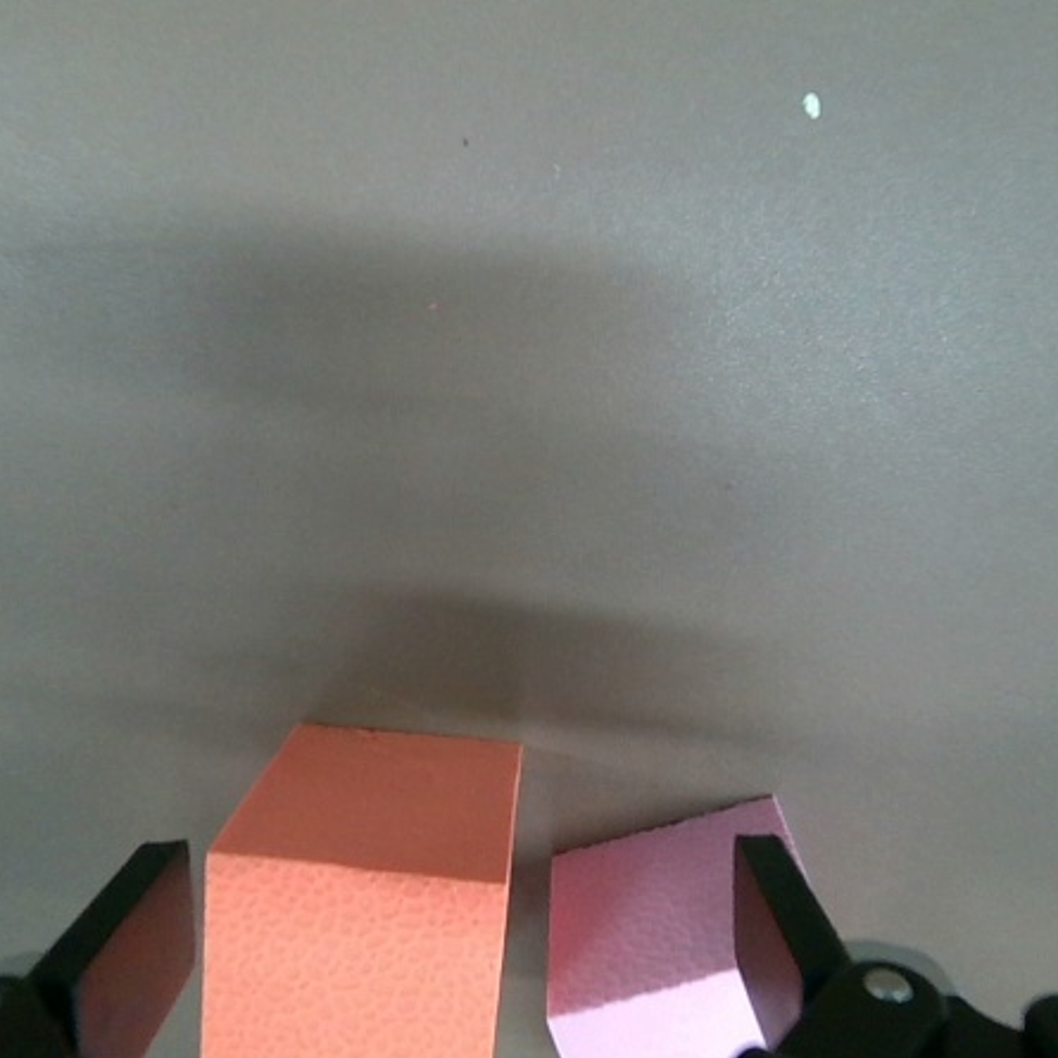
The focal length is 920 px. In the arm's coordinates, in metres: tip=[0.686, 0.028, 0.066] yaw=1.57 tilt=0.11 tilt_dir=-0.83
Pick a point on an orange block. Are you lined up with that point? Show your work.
Orange block: pixel (364, 911)
Spot straight below the gripper: (499, 712)
Error right in the image ≈ -0.021 m
Error up in the image ≈ -0.018 m
Image right, in the arm's axes = (cos(yaw), sin(yaw)) = (cos(1.57), sin(1.57)) = (0.001, 1.000)
Image up, in the arm's axes = (-sin(yaw), cos(yaw)) = (-1.000, 0.001)
Move = error right * image right + error up * image up = -0.021 * (0.001, 1.000) + (-0.018) * (-1.000, 0.001) = (0.018, -0.021) m
New position = tip + move = (0.686, 0.028) + (0.018, -0.021) = (0.704, 0.007) m
Distance to move = sqrt(0.018^2 + (-0.021)^2) = 0.028 m
Lined up (within 0.02 m)? 0.028 >= 0.02, so no
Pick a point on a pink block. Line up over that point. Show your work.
Pink block: pixel (662, 945)
Spot straight below the gripper: (499, 712)
Error right in the image ≈ 0.037 m
Error up in the image ≈ -0.038 m
Image right, in the arm's axes = (cos(yaw), sin(yaw)) = (cos(1.57), sin(1.57)) = (0.001, 1.000)
Image up, in the arm's axes = (-sin(yaw), cos(yaw)) = (-1.000, 0.001)
Move = error right * image right + error up * image up = 0.037 * (0.001, 1.000) + (-0.038) * (-1.000, 0.001) = (0.038, 0.037) m
New position = tip + move = (0.686, 0.028) + (0.038, 0.037) = (0.724, 0.065) m
Distance to move = sqrt(0.038^2 + 0.037^2) = 0.053 m
Lined up before the move (within 0.02 m)? 0.053 >= 0.02, so no
